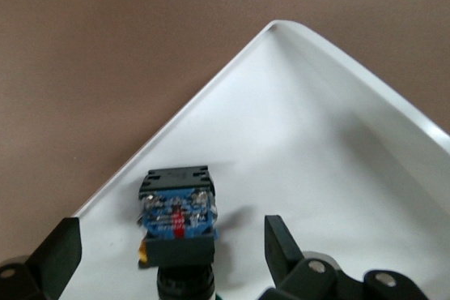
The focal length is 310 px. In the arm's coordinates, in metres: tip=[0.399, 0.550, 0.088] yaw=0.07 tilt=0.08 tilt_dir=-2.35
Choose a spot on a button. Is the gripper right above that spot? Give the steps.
Button: at (176, 212)
Going straight down, the gripper lands at: (176, 201)
Gap right in the image ≈ 0.000 m
Gap up in the image ≈ -0.005 m
Image right, in the arm's axes = (cos(yaw), sin(yaw)) = (cos(0.07), sin(0.07)) = (0.998, 0.070)
Image up, in the arm's axes = (-sin(yaw), cos(yaw)) = (-0.070, 0.998)
Move = gap right * image right + gap up * image up = 0.000 * (0.998, 0.070) + (-0.005) * (-0.070, 0.998) = (0.000, -0.005) m
New position = tip + move = (0.399, 0.550) + (0.000, -0.005) = (0.399, 0.545) m
Length of the move = sqrt(0.000^2 + (-0.005)^2) = 0.005 m
Lined up (within 0.02 m)? 0.005 < 0.02, so yes
